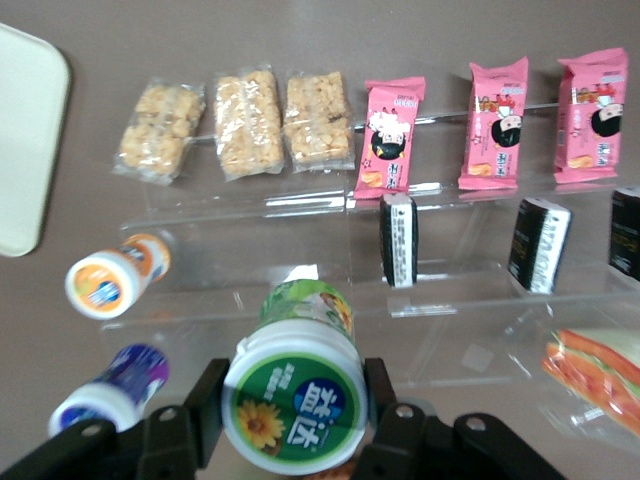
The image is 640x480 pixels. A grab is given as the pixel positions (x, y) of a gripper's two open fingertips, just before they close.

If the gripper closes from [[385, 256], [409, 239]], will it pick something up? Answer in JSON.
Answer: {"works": false, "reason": "too_narrow"}

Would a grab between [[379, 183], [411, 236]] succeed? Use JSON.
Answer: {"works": false, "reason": "finger_hits_object"}

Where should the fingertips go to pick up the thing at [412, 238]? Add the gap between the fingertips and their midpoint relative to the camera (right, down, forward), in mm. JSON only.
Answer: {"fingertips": [[369, 238], [424, 236]], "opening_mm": 50, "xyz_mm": [66, -3, 353]}

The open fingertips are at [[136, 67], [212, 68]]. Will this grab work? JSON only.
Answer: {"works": false, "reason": "misses"}

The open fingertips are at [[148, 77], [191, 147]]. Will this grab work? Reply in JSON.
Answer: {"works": false, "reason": "finger_hits_object"}

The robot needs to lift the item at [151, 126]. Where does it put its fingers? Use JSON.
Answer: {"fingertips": [[126, 124], [197, 157]]}

